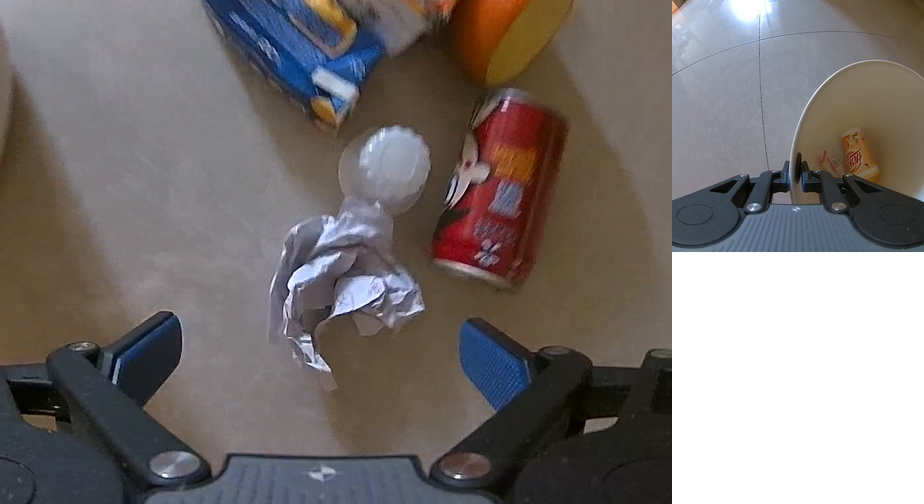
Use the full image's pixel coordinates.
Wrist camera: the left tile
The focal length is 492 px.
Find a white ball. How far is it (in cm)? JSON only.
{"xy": [385, 169], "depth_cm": 22.9}
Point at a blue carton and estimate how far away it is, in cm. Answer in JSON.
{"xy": [272, 20], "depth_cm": 23.3}
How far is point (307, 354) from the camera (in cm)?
23.9
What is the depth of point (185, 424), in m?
0.24
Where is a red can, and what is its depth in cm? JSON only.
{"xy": [501, 191], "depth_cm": 21.9}
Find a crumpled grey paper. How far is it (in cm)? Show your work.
Position in the image: (339, 278)
Edges: (275, 341), (391, 240)
Apparent size = √((391 − 275)² + (341 − 240)²) = 154 px
Actual size ≈ 8.0 cm
Distance from the camera = focal length × actual size / apparent size = 492 × 8.0 / 154 = 25.6 cm
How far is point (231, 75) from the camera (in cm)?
26.5
